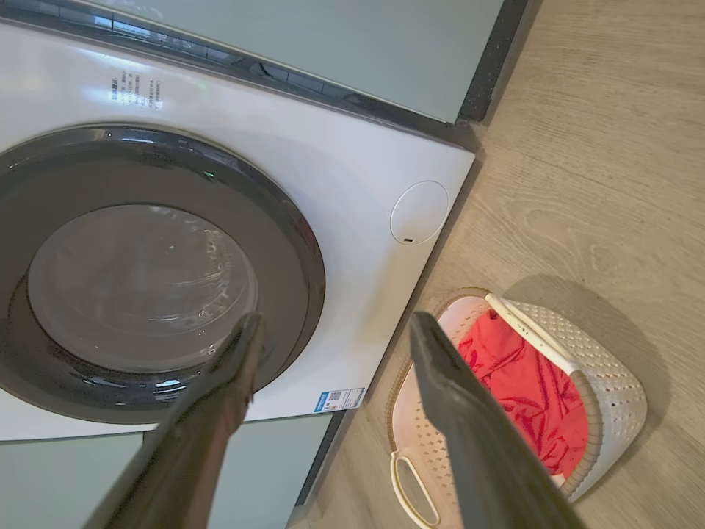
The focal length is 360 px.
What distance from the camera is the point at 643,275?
404 millimetres

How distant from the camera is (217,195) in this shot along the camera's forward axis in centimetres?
43.4

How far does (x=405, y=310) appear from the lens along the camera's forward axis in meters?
0.757

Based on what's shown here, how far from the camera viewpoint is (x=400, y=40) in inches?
18.63

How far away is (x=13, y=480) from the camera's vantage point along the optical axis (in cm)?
58.7

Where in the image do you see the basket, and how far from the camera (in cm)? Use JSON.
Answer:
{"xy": [606, 383], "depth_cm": 33.6}

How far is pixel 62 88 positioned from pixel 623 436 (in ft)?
2.143

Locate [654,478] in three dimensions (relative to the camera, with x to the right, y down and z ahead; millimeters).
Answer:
(308, 218, 370)

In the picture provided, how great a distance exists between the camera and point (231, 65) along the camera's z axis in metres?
0.418

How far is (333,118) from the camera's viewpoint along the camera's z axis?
478 millimetres

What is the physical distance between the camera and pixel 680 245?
1.233 feet

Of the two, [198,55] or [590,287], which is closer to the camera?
[198,55]

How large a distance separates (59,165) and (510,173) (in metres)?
0.596

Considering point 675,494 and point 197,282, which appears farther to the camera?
point 197,282

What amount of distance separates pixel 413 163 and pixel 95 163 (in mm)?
418

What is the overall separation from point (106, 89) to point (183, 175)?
11.6 centimetres

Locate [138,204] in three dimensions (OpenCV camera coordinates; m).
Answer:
(-0.259, -0.073, 0.422)

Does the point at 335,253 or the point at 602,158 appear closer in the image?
the point at 602,158
